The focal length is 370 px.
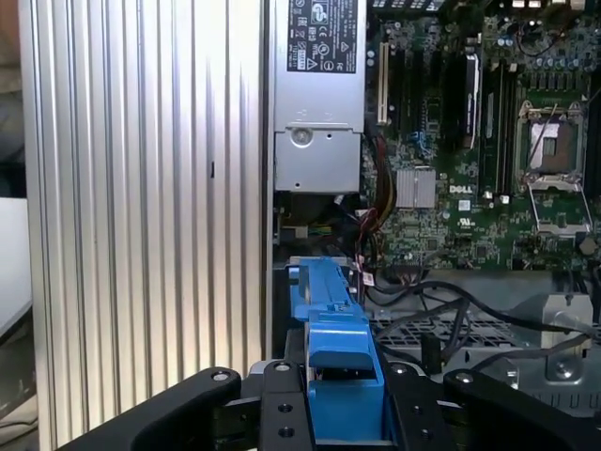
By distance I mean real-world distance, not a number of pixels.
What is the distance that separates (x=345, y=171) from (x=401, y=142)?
17.7 cm

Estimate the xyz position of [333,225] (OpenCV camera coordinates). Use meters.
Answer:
(0.034, -0.006, 0.382)

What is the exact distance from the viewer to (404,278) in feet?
1.452

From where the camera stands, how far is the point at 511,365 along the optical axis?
0.308 meters

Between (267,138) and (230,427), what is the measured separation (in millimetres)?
215

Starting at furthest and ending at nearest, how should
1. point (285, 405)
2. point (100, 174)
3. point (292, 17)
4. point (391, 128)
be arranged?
point (100, 174), point (391, 128), point (292, 17), point (285, 405)

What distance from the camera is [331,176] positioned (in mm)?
283

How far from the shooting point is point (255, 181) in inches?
18.15

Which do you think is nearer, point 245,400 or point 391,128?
point 245,400

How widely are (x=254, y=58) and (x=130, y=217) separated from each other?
249 mm

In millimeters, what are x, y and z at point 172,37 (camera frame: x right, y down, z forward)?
(-153, -231, 440)

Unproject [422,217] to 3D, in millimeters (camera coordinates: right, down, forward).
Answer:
(143, -15, 435)

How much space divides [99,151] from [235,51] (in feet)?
0.685

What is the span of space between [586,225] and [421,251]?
180mm

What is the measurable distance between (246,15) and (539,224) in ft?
1.412

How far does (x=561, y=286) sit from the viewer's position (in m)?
0.460

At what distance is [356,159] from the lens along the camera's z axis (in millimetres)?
282

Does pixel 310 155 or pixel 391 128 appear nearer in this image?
pixel 310 155

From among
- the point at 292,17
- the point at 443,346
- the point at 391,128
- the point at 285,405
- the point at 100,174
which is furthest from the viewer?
the point at 100,174

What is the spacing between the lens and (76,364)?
18.35 inches

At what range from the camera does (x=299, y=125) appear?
10.96 inches

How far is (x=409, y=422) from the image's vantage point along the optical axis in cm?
8.9
